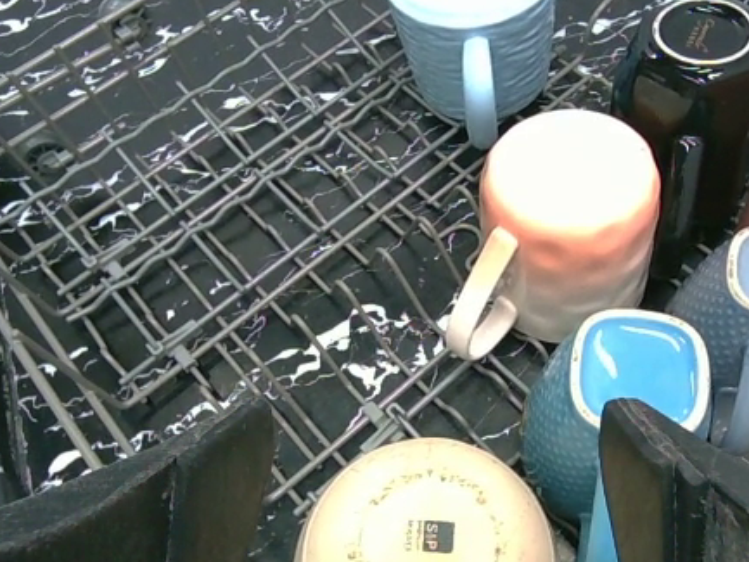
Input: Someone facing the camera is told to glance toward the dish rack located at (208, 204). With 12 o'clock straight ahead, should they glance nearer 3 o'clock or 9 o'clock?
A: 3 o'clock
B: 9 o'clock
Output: A
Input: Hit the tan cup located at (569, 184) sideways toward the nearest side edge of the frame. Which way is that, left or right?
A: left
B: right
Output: B
